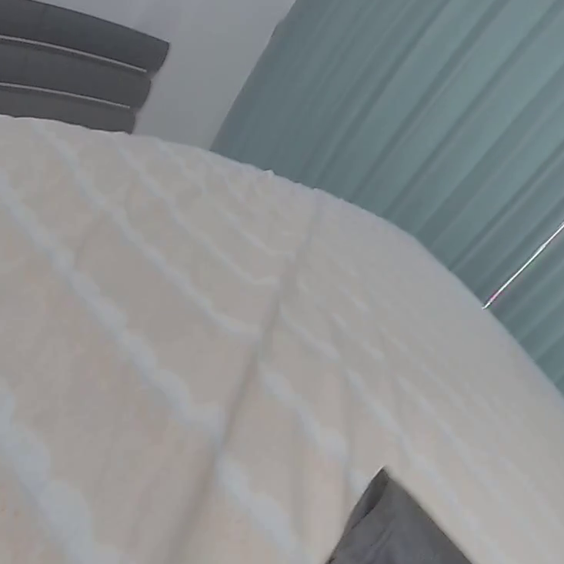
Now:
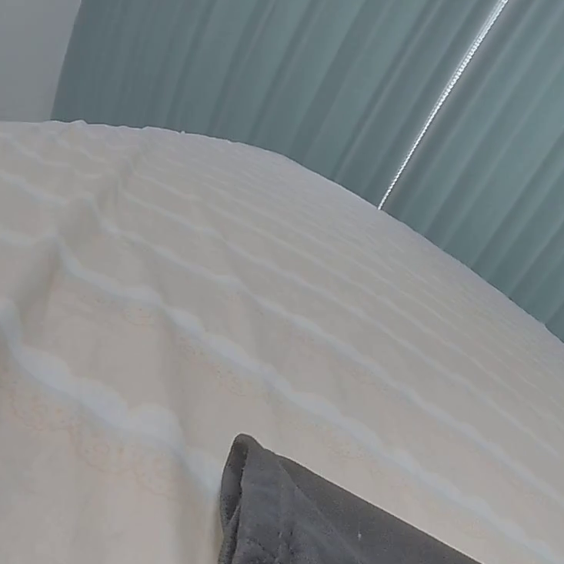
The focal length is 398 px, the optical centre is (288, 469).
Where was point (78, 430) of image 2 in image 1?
[294, 429]
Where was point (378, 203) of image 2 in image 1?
[486, 302]
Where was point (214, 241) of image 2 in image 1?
[369, 319]
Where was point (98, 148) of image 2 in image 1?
[285, 204]
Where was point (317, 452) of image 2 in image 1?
[420, 493]
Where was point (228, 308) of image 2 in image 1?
[377, 376]
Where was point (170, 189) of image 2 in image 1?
[338, 261]
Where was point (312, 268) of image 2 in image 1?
[432, 359]
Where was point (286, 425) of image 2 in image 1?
[405, 470]
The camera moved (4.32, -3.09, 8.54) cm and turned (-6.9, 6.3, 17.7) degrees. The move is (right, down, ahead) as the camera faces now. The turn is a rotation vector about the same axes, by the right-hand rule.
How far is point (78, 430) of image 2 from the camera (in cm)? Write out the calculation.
Match in image 1: (294, 429)
Lens distortion: too large to triangulate
Depth ≈ 13.2 cm
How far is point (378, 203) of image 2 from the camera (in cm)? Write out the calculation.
Match in image 1: (486, 302)
Lens distortion: too large to triangulate
Depth ≈ 128.2 cm
